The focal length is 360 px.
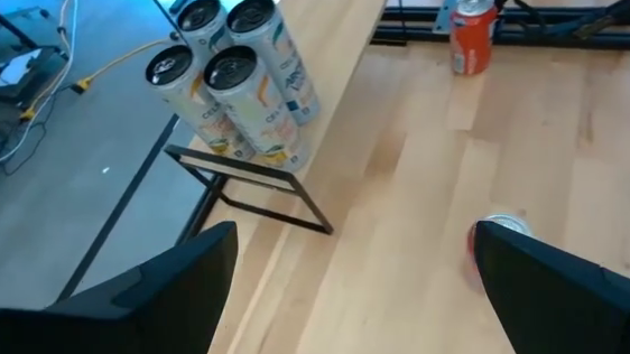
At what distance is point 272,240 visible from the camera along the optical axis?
1.882 feet

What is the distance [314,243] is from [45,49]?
332.2 cm

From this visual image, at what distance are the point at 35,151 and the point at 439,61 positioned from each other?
107.84 inches

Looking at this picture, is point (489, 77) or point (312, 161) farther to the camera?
point (489, 77)

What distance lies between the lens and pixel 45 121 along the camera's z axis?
2.55 meters

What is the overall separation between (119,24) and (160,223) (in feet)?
6.62

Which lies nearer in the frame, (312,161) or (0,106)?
(312,161)

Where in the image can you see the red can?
(508, 223)

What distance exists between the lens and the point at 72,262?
184.0 cm

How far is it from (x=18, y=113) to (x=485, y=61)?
3261mm

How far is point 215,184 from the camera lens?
0.64 m

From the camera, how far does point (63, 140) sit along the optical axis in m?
2.38

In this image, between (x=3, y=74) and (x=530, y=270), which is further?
(x=3, y=74)

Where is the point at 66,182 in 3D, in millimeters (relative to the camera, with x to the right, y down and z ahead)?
(-1483, 30, 2163)

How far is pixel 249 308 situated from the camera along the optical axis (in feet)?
1.74

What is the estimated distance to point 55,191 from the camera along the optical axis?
84.94 inches

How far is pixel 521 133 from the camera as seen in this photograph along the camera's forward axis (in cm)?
53.4

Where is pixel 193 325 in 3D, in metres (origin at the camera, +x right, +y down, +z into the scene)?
(-0.027, 0.033, 0.081)
